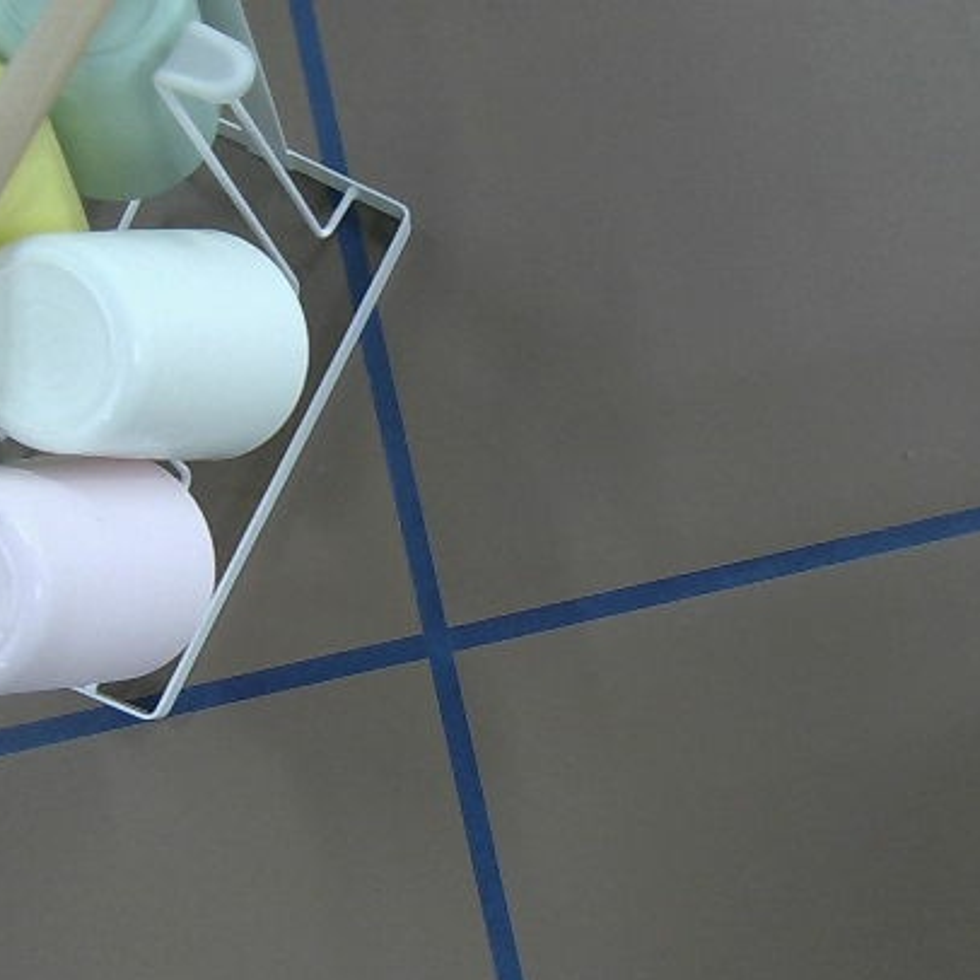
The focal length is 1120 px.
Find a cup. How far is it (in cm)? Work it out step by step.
Pixel: (136, 343)
Edge pixels: (133, 230), (133, 457)
Size in pixels = 457 − 230 = 227 px
Physical size ≈ 6.3 cm
Depth = focal length × physical size / size in pixels = 1120 × 6.3 / 227 = 31.1 cm
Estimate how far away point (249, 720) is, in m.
0.444
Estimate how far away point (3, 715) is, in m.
0.440
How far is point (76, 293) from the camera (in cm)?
29.2
